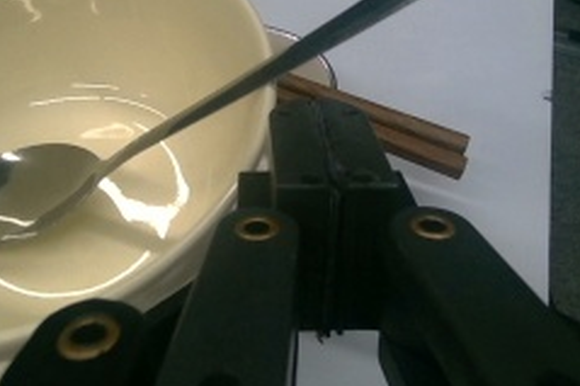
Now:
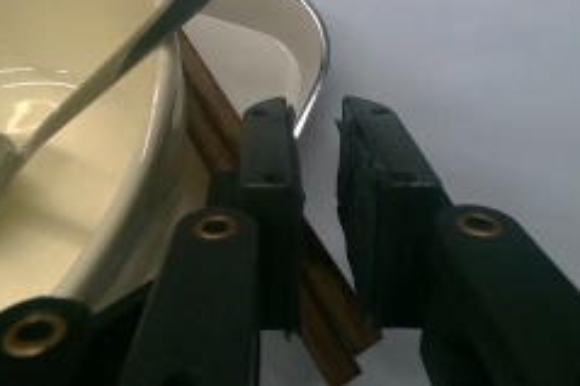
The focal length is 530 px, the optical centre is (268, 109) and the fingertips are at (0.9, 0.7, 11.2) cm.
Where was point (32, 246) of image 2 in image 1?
[95, 246]
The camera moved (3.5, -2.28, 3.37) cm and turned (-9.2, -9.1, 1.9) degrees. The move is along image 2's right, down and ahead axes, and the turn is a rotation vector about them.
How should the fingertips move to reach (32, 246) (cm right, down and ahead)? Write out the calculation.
Match in image 1: (95, 246)
Lens distortion: small
With the camera's turn undone = (95, 246) rotated by (9.2, 9.1, -1.9) degrees = (191, 159)
Disparity in x = 191 - 32 = 159 px
Pixels from centre = 191 - 268 = -77 px
Depth = (focal length · move right - pixels from centre · move ahead) / disparity = (530 · 3.5 - (-77) · 3.37) / 159 = (1855 - (-259.49)) / 159 = 2114.49 / 159 = 13.3 cm
Right of the camera = (x - centre x) · depth / focal length = (32 - 268) · 13.3 / 530 = -5.9 cm
Down from the camera = (y - centre y) · depth / focal length = (246 - 109) · 13.3 / 530 = 3.4 cm
From the fingertips = (right, down, depth) - fingertips = (-5.9, 3.4, 13.3) - (0.9, 0.7, 11.2) = (-6.8, 2.7, 2.1) cm
Between the fingers? no
